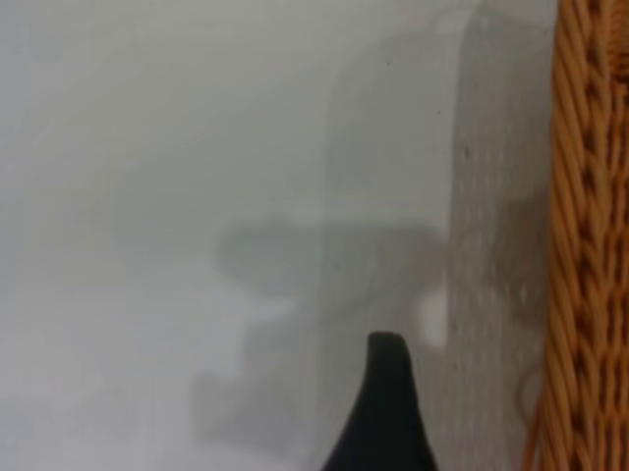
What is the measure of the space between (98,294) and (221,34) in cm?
12.9

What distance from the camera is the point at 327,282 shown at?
0.256 m

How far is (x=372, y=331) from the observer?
0.253 metres

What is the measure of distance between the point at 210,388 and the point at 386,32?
6.87 inches

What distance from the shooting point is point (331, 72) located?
271mm

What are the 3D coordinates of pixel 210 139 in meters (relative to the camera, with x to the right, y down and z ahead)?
(-0.049, -0.046, 0.269)

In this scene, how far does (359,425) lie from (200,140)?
0.656 ft

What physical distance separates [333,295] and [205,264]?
0.188 feet

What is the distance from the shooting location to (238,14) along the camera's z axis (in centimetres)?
27.8

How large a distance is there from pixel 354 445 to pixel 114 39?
0.246 m

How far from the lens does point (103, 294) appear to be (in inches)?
10.30

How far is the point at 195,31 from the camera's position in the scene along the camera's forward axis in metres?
0.277

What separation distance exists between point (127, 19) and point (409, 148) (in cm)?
14.2

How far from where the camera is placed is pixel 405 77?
0.882 ft

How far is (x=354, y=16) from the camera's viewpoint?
0.902ft

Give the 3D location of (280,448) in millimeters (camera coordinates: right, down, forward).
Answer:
(-17, 85, 248)

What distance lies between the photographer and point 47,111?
273 mm

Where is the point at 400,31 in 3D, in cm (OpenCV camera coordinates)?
(3.6, -9.5, 27.2)
